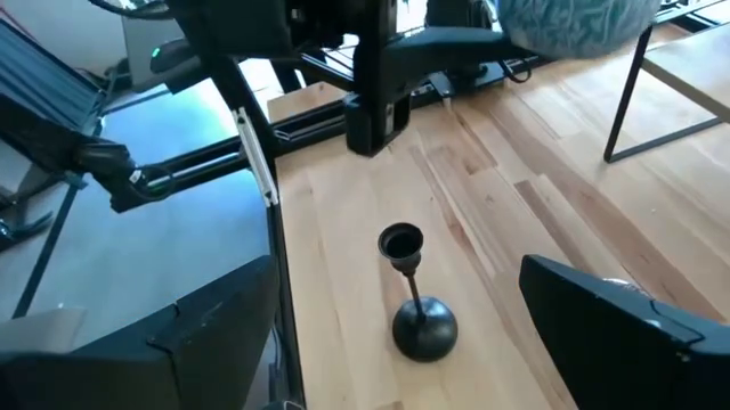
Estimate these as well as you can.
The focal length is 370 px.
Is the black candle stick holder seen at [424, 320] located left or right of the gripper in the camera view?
Right
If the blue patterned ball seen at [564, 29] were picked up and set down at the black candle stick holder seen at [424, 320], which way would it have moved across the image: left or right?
Left
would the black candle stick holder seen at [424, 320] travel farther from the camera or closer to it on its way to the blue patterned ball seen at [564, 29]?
Closer
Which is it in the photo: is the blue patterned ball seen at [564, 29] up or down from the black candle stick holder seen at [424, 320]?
Up
